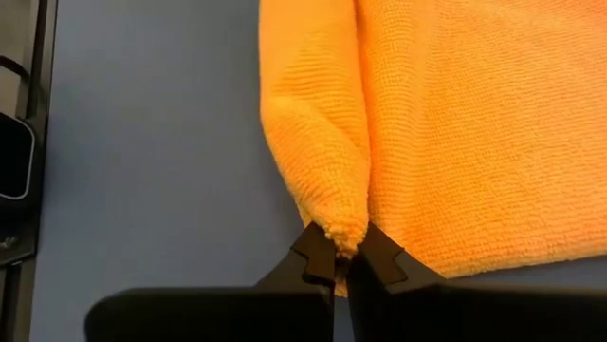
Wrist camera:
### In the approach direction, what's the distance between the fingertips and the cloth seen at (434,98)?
1.7 inches

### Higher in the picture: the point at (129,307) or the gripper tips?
the gripper tips

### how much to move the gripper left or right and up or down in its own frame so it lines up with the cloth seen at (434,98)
right: 1.8 inches; up: 1.5 inches

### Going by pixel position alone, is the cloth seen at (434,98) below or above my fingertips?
above

